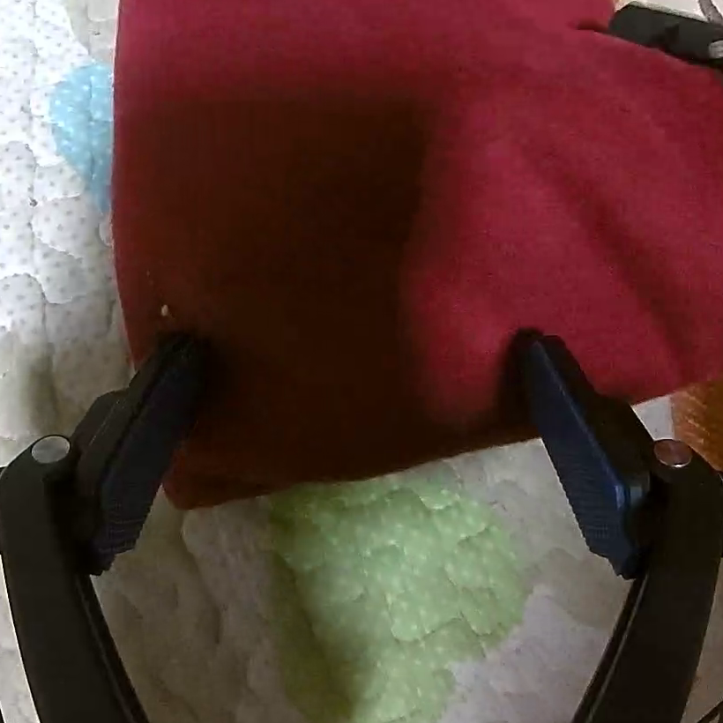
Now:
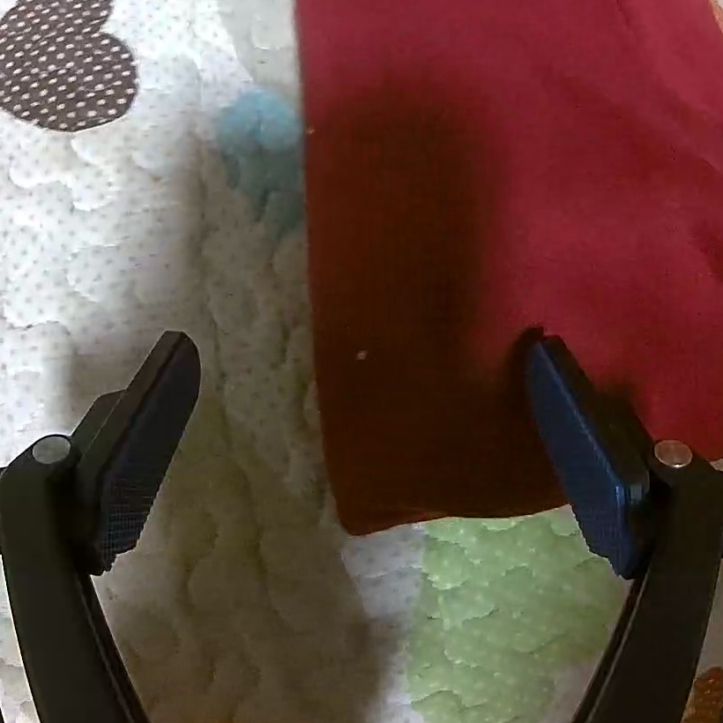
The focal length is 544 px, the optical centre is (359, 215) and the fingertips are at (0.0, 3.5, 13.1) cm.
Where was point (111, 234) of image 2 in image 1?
out of view
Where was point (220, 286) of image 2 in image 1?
[48, 257]
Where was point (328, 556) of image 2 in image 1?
[167, 536]
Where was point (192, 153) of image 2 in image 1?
[25, 129]
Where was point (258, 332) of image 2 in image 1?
[83, 302]
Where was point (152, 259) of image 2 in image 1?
out of view
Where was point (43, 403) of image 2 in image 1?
out of view
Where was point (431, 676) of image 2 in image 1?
[304, 672]
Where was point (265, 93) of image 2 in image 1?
[98, 63]
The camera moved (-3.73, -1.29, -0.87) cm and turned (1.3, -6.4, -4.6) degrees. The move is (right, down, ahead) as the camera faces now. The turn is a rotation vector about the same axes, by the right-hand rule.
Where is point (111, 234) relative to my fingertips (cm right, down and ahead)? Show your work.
In image 1: out of view, so can't triangulate
Depth ≈ 16.5 cm
Right of the camera ≈ -8.1 cm
Down from the camera ≈ 0.6 cm
Offset = (right, down, depth) - fingertips = (-8.1, 0.6, 16.5) - (0.0, 3.5, 13.1) = (-8.1, -2.9, 3.4) cm
Between the fingers? no
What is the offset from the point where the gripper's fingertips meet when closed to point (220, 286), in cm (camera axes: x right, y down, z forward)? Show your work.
In image 1: (48, 257)
Lens distortion: too large to triangulate
Depth ≈ 16.8 cm
Right of the camera ≈ -4.4 cm
Down from the camera ≈ 2.3 cm
Offset = (right, down, depth) - fingertips = (-4.4, 2.3, 16.8) - (0.0, 3.5, 13.1) = (-4.4, -1.2, 3.7) cm
Between the fingers? no
